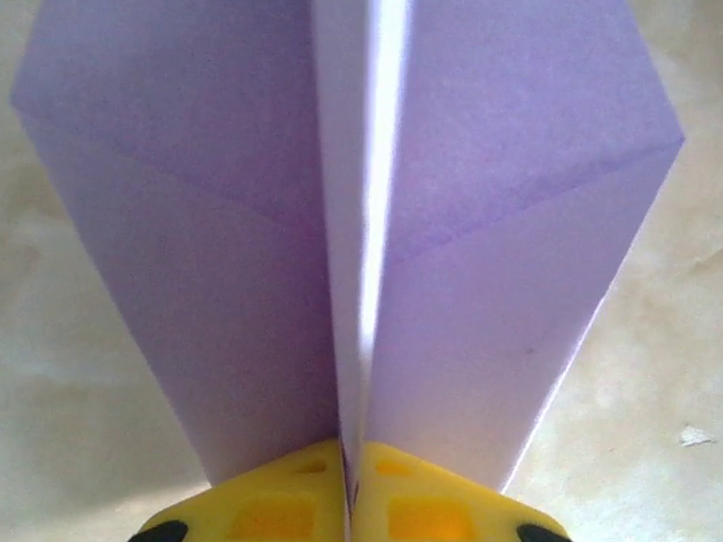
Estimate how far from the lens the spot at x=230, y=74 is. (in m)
Roughly 0.083 meters from the viewpoint.
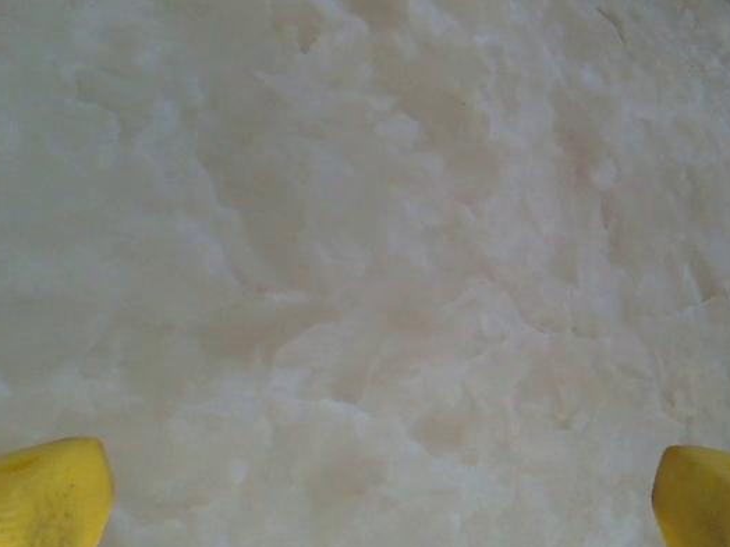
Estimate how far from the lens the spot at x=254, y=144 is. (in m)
Roughly 0.185 meters from the viewpoint.
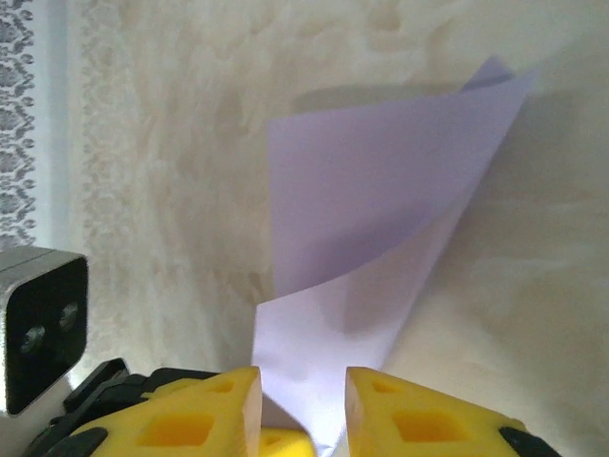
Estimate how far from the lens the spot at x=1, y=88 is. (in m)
Roughly 0.557 meters from the viewpoint.
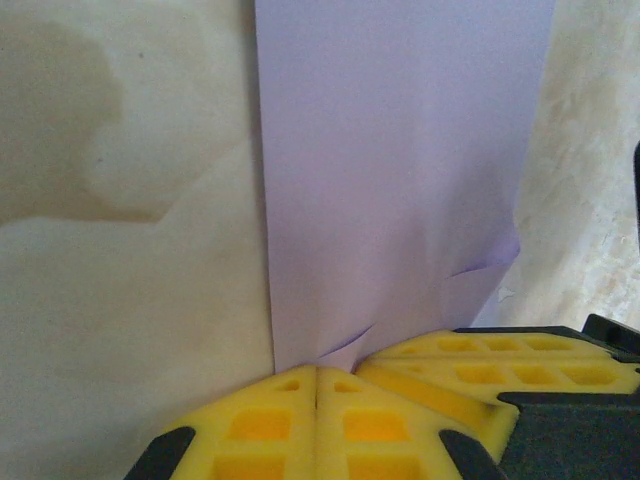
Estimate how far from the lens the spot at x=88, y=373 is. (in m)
Roughly 0.060 meters from the viewpoint.
